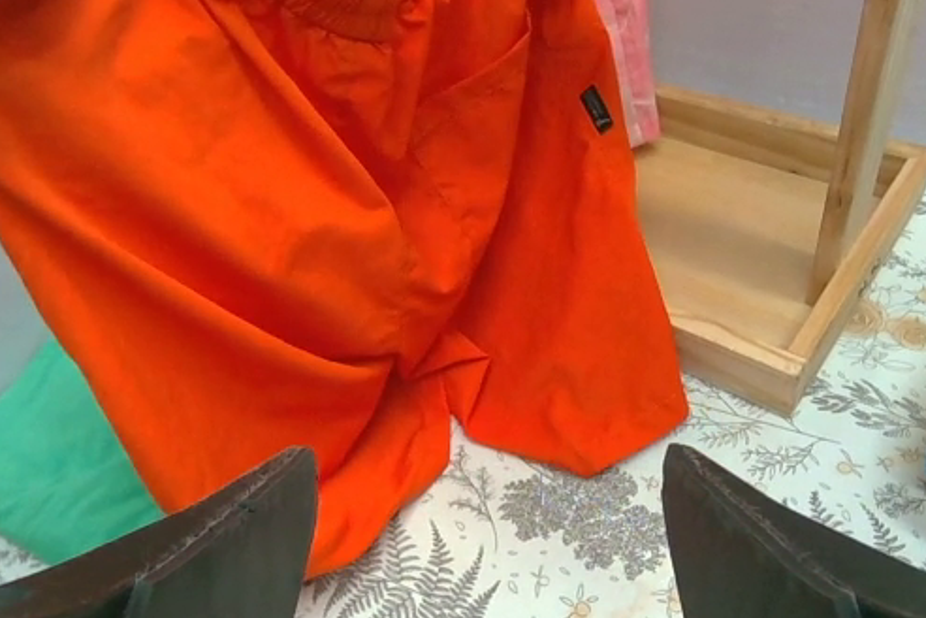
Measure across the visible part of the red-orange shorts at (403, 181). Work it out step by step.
Real span: about 35.2 cm
Edge pixels: (34, 299), (617, 113)
Span in pixels = sqrt((617 - 34)^2 + (299 - 113)^2) = 612 px
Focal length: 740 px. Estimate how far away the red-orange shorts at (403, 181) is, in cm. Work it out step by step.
Distance = focal length * real span / span in pixels = 740 * 35.2 / 612 = 42.6 cm
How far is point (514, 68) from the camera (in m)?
0.453
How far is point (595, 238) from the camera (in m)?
0.501
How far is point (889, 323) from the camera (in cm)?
53.6
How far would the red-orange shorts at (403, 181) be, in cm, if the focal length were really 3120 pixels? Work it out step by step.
Distance = focal length * real span / span in pixels = 3120 * 35.2 / 612 = 179.5 cm
